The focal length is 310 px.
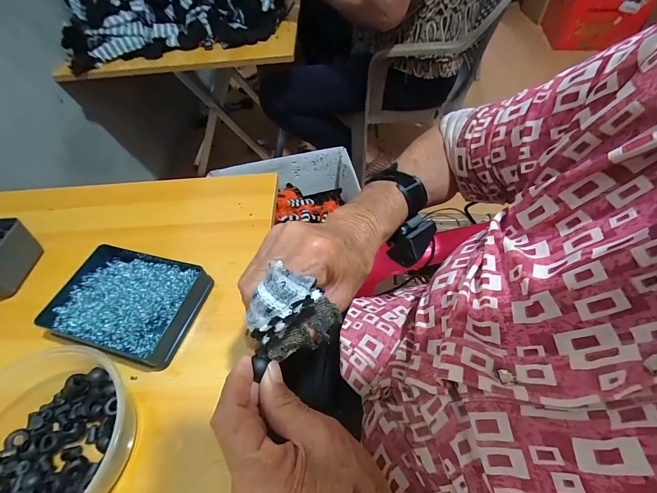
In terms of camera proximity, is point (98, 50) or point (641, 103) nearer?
point (641, 103)

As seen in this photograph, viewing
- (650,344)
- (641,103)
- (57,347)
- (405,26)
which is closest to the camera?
(650,344)

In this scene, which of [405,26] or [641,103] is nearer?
[641,103]

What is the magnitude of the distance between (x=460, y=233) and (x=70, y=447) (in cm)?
44.7

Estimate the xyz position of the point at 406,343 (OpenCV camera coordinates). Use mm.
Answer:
(68, 85, 273)

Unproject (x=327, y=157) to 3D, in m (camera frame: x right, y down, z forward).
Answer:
(-0.002, -0.252, 0.873)

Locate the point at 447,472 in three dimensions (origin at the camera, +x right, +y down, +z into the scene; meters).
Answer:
(0.077, 0.146, 0.201)

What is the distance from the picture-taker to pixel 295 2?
0.891 metres

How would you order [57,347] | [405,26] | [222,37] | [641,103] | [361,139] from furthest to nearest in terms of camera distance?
1. [361,139]
2. [222,37]
3. [405,26]
4. [57,347]
5. [641,103]

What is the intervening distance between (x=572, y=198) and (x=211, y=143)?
1.195m

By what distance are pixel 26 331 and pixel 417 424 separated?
421mm

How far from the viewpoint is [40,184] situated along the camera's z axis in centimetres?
81.0

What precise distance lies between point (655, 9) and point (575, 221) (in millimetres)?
1961

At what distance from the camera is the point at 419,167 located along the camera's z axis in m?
0.324

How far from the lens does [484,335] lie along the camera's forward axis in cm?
20.1

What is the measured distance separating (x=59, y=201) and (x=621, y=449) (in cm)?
66.0

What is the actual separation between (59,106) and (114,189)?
50.9 centimetres

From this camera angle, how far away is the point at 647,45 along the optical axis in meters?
0.169

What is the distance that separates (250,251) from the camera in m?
0.392

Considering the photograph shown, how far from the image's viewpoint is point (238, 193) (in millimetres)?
452

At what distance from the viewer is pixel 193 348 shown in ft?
1.060

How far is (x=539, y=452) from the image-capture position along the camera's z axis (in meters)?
0.161

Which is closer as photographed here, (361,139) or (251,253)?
(251,253)
